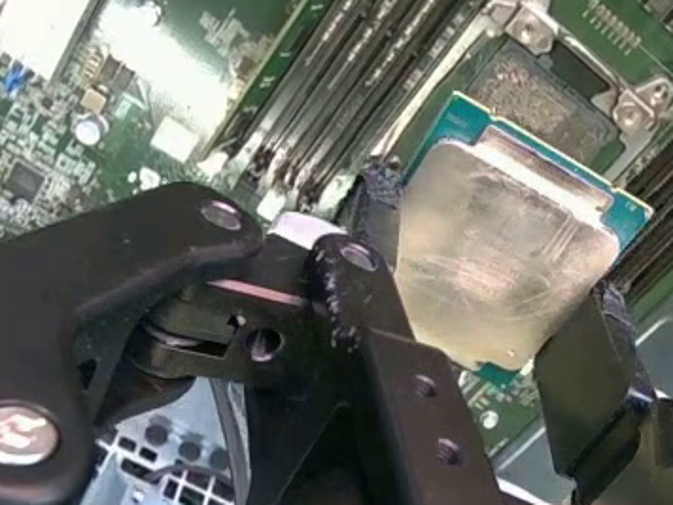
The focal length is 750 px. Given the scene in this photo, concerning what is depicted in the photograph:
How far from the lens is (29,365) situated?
0.07 metres

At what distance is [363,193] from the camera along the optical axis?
139 mm

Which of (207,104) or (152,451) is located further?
(152,451)

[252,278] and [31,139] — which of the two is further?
[31,139]

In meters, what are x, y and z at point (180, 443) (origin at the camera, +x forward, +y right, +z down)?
(0.353, -0.072, 0.089)

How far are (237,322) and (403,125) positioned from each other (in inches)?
6.60

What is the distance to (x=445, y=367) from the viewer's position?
0.296 ft

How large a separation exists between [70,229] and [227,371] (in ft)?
0.09

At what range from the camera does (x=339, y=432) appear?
91 mm

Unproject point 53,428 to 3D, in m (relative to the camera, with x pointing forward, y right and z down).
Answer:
(0.065, -0.024, 0.015)

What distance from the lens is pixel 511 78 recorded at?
24.9cm

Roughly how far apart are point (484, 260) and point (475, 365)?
2.7 centimetres

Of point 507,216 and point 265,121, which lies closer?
point 507,216

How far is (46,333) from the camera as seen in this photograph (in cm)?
7.5

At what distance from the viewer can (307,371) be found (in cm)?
10.6

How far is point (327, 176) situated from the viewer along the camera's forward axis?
272 millimetres

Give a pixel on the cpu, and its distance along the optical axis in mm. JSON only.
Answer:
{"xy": [503, 252], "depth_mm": 140}

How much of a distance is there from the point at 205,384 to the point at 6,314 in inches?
10.70
